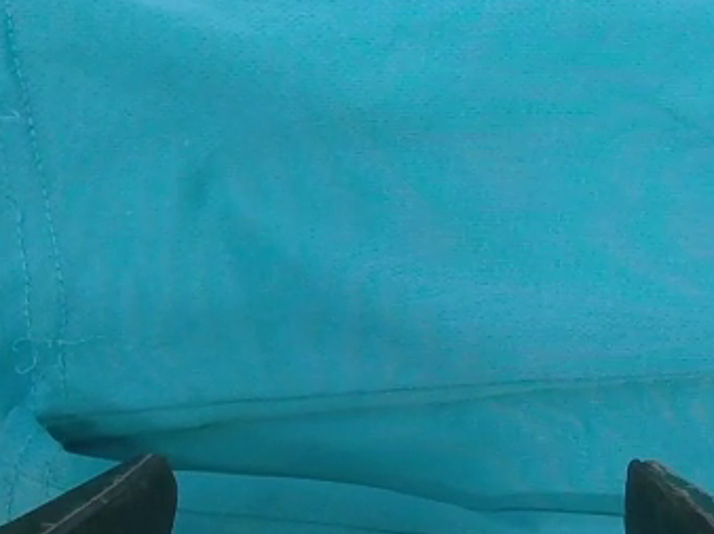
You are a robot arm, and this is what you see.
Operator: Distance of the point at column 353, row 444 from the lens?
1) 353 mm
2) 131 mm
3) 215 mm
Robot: 3) 215 mm
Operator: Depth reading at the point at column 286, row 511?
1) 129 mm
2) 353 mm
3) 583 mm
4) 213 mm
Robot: 4) 213 mm
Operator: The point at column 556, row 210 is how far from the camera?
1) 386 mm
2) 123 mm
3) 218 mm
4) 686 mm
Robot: 3) 218 mm
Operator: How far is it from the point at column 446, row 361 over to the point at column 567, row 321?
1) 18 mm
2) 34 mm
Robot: 2) 34 mm
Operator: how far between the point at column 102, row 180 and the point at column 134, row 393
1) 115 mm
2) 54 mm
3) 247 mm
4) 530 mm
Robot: 2) 54 mm
